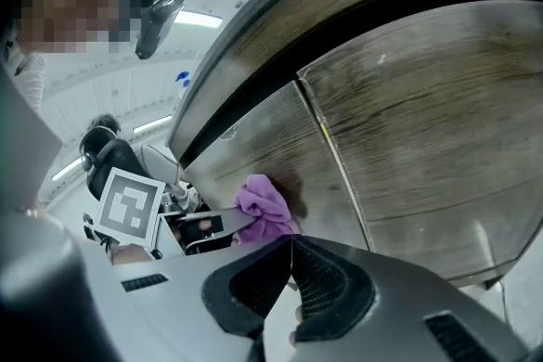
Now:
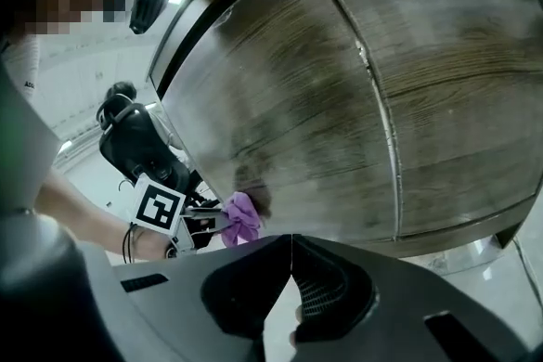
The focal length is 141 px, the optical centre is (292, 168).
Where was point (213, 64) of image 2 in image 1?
[228, 169]
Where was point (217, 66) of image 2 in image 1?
[232, 172]
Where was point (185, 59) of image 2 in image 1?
[201, 153]
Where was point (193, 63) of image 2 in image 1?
[210, 160]
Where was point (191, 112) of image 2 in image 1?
[214, 190]
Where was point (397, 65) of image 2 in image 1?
[376, 205]
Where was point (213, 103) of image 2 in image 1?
[232, 193]
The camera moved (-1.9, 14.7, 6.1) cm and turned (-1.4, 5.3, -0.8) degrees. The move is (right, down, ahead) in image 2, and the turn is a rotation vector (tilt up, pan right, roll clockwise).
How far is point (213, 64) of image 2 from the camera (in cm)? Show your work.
Match in image 1: (228, 169)
Lens distortion: too large to triangulate
Depth by eye ≈ 16.4 cm
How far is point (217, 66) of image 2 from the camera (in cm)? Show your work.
Match in image 1: (232, 172)
Lens distortion: too large to triangulate
Depth by eye ≈ 16.4 cm
